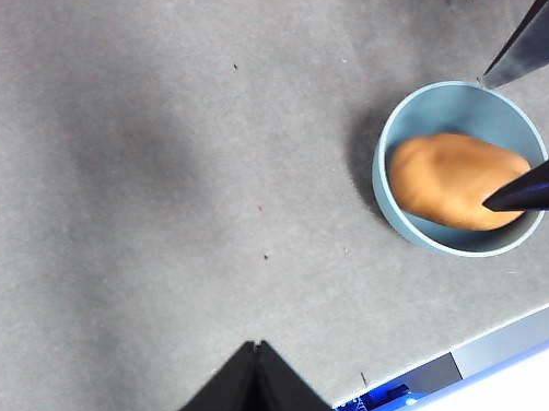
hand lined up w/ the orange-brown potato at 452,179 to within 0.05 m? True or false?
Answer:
False
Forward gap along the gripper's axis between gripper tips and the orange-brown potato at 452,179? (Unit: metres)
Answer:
0.215 m
